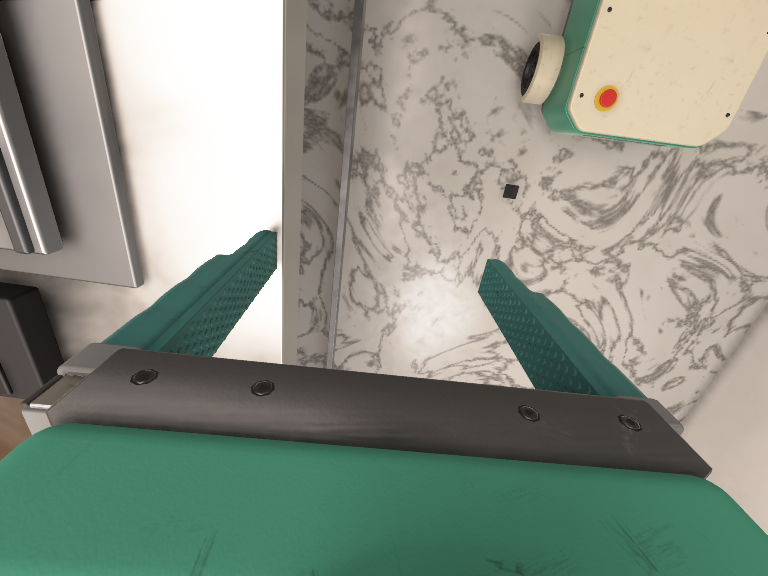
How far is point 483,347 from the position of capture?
1.243 m

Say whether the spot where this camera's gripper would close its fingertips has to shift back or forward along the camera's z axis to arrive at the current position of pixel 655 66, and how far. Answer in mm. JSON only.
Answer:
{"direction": "forward", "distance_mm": 466}

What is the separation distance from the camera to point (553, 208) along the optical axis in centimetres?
101.6

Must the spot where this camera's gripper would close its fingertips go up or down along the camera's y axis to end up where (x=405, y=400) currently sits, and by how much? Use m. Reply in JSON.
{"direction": "down", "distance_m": 0.040}

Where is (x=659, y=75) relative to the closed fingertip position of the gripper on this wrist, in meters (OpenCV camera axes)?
(0.566, -0.420, 0.472)

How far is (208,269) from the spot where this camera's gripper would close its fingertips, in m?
0.100

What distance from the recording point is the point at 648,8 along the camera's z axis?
24.99 inches

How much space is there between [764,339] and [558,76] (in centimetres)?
115.6

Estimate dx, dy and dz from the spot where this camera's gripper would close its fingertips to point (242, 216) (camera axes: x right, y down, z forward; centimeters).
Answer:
(-8.2, -2.7, -1.3)

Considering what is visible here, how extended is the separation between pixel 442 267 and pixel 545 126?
494 millimetres

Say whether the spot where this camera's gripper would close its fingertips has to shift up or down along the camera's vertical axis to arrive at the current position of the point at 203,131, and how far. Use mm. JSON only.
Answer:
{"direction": "up", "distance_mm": 68}

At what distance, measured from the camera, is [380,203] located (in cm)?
102.9

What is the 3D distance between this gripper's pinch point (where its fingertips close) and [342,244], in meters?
0.744

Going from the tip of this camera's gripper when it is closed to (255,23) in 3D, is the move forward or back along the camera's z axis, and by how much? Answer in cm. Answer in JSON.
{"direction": "back", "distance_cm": 5.2}

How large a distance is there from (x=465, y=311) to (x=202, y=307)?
1.125 metres

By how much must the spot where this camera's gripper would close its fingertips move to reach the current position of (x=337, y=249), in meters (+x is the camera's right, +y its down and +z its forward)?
(-0.131, -0.094, 0.733)

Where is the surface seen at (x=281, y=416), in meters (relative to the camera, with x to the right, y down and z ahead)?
(-0.020, 0.025, 0.064)

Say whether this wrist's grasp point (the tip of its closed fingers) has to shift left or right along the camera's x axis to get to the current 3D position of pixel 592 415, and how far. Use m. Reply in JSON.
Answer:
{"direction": "right", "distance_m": 0.049}

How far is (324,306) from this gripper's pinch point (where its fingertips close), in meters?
1.012

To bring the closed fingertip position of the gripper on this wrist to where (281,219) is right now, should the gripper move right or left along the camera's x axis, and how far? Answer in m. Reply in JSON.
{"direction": "left", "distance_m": 0.059}
